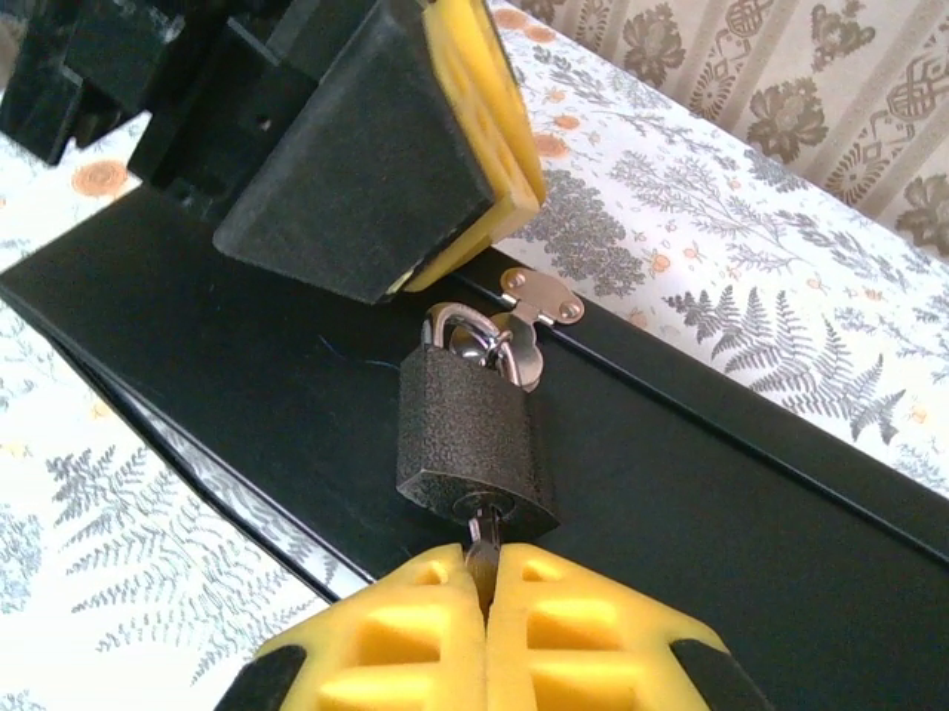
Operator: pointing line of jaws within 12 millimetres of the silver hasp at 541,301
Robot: No.
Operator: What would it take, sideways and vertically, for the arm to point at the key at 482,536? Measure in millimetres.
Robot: 1 millimetre left / 4 millimetres up.
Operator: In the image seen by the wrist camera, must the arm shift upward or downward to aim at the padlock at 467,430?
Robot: Up.
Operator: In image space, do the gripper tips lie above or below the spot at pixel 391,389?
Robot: The gripper tips appear below the spot at pixel 391,389 in the photo.
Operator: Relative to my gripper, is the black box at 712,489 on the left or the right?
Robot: Right.
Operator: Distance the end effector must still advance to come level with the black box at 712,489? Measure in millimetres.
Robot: 30 millimetres.
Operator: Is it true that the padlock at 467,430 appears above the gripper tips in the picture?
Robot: Yes.
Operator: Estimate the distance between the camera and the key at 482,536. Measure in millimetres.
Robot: 95 millimetres.
